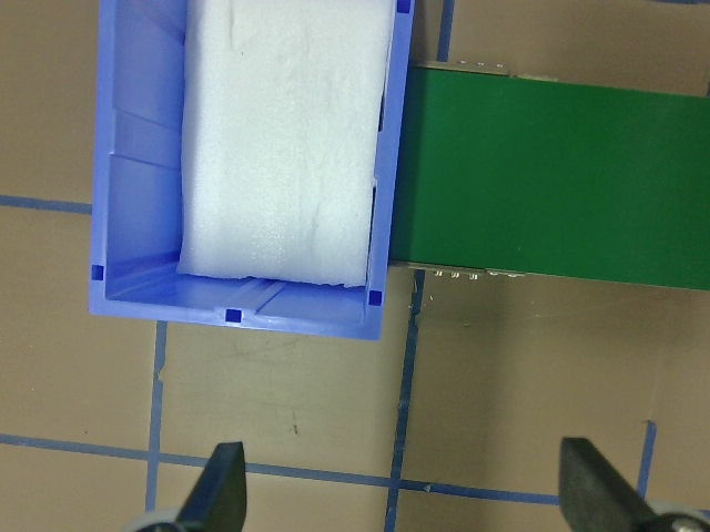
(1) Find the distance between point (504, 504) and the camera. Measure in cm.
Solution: ~51.9 centimeters
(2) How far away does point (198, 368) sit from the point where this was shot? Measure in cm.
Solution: ~50.9 centimeters
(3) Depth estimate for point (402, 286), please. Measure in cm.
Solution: ~49.4 centimeters
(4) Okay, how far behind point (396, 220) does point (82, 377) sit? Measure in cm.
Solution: ~9.4 centimeters
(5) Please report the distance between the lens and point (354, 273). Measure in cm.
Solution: ~46.0 centimeters
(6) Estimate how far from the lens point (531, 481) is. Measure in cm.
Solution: ~51.6 centimeters
